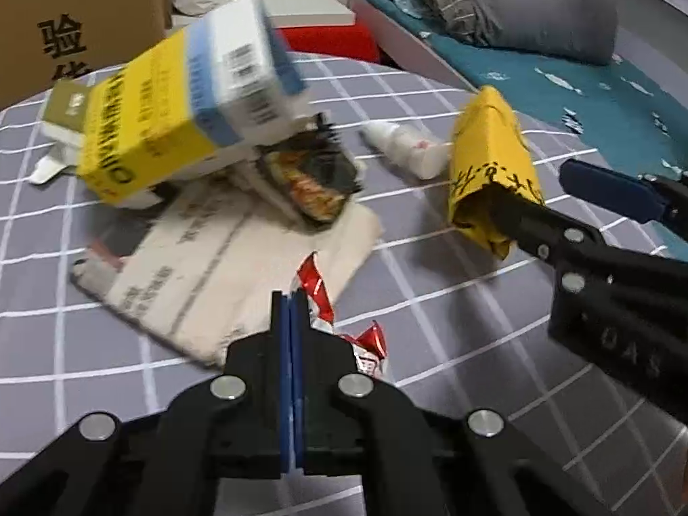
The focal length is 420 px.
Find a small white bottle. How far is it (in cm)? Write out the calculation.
Location: (406, 147)
Edges: (395, 166), (413, 126)
Size in pixels = √((413 - 395)² + (166 - 126)²) = 44 px
Real size ≈ 2.6 cm
Distance from the camera = focal length · real size / size in pixels = 420 · 2.6 / 44 = 24.8 cm
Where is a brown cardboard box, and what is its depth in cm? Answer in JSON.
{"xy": [64, 2], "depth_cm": 75.3}
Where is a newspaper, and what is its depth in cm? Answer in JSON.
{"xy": [227, 259], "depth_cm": 17.1}
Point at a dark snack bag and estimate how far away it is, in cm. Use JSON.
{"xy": [315, 185], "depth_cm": 18.1}
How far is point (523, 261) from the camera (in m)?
0.20
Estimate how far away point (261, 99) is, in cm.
14.2
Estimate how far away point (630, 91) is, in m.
1.13
